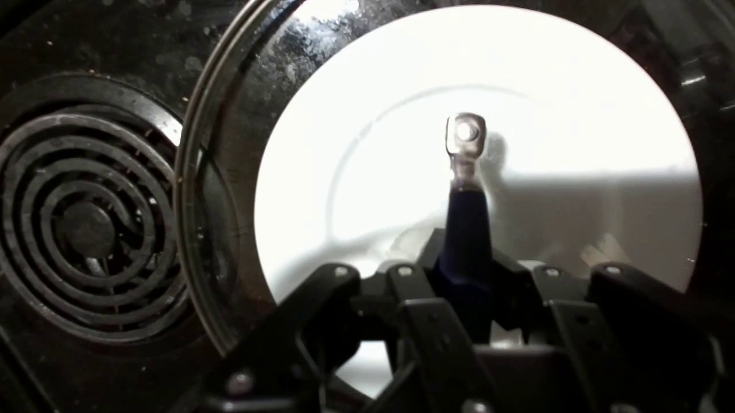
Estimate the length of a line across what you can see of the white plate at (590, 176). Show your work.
Real size ≈ 20.8 cm
Edge pixels: (263, 156), (690, 144)
Apparent size = √((690 − 263)² + (156 − 144)²) = 427 px
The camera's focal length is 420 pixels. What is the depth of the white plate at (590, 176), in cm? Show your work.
Distance = focal length × real size / apparent size = 420 × 20.8 / 427 = 20.5 cm
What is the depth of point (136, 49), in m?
0.239
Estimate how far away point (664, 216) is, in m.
0.209
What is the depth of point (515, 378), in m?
0.088
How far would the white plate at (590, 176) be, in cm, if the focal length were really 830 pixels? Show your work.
Distance = focal length × real size / apparent size = 830 × 20.8 / 427 = 40.4 cm
